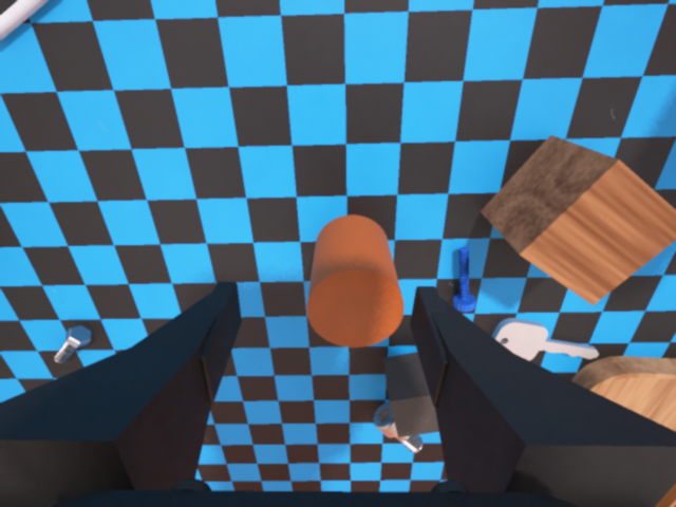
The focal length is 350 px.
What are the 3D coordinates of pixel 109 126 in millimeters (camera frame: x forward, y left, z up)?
(129, 83, 46)

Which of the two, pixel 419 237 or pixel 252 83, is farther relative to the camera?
pixel 419 237

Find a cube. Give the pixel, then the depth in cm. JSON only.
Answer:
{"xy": [581, 218], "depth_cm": 10.6}

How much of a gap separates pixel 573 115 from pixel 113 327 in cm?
21.9

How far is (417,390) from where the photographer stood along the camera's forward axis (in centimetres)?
16.2

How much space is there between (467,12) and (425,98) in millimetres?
27

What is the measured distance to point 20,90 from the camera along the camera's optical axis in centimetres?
12.3

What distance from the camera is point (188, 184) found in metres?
0.14

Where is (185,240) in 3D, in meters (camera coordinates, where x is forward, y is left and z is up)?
(0.151, 0.065, 0.006)

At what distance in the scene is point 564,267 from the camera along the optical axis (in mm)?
114

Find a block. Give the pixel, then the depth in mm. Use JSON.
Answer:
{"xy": [409, 395], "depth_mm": 160}

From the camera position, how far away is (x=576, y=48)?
11.6 centimetres

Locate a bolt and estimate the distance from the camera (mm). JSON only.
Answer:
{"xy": [463, 296], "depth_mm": 157}

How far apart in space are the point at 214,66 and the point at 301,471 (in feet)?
0.78

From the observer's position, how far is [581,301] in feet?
0.54

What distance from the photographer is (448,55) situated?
0.12 metres

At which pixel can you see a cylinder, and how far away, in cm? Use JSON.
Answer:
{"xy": [354, 284], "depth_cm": 11.0}

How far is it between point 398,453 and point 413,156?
0.19 meters

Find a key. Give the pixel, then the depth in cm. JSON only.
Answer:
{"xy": [536, 340], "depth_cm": 17.3}

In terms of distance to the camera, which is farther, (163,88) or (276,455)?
(276,455)

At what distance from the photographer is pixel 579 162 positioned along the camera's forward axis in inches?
4.33
